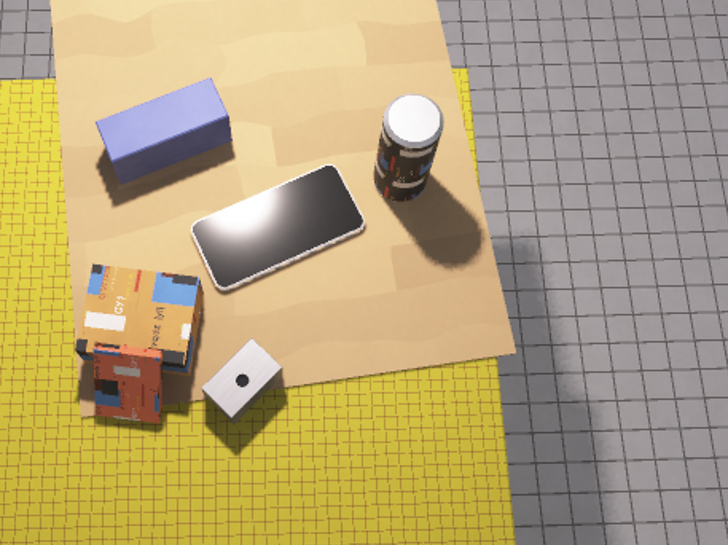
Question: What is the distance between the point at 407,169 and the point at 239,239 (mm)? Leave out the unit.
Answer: 177

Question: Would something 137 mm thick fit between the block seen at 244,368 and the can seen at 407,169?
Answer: yes

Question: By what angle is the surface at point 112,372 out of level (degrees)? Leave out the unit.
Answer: 51

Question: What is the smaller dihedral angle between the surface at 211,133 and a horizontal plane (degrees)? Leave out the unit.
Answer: 90

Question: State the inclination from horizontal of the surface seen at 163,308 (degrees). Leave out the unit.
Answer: 0

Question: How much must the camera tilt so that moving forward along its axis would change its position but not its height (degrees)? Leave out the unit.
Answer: 72

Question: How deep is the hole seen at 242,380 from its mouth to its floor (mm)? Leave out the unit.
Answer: 14

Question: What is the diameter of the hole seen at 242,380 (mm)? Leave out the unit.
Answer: 12

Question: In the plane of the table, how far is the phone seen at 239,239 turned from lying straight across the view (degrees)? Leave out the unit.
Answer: 27

